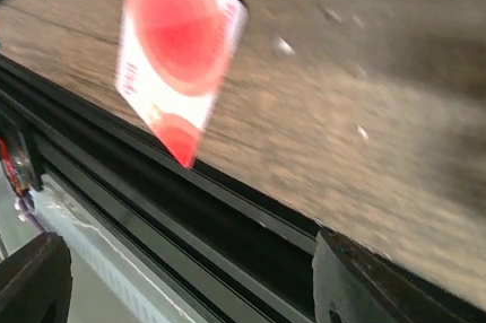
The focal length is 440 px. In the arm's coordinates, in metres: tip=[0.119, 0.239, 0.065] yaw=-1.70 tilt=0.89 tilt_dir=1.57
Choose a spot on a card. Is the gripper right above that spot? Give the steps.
Card: at (183, 22)
Spot straight below the gripper: (336, 163)
Offset right in the picture ≈ -0.064 m
Offset up in the picture ≈ 0.024 m
Picture right, in the arm's axes = (cos(yaw), sin(yaw)) = (cos(-1.70), sin(-1.70)) = (-0.129, -0.992)
Picture up, in the arm's axes = (-sin(yaw), cos(yaw)) = (0.992, -0.129)
Move = offset right × picture right + offset up × picture up = -0.064 × (-0.129, -0.992) + 0.024 × (0.992, -0.129) = (0.032, 0.060) m
Target = tip + move = (0.119, 0.239) + (0.032, 0.060) = (0.151, 0.299) m
Distance to move = √(0.032² + 0.060²) = 0.068 m
Lined up (within 0.02 m)? 0.068 ≥ 0.02, so no
